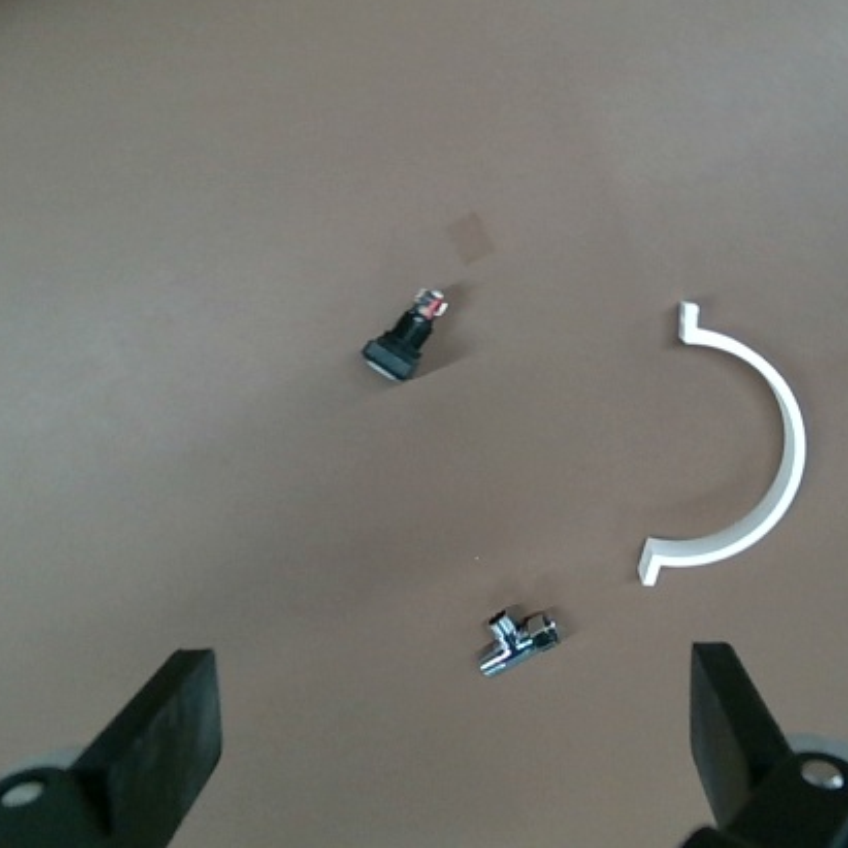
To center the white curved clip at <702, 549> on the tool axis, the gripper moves 14.0 cm right and 9.8 cm down.
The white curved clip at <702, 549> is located 40.8 cm from the end effector's fingertips.
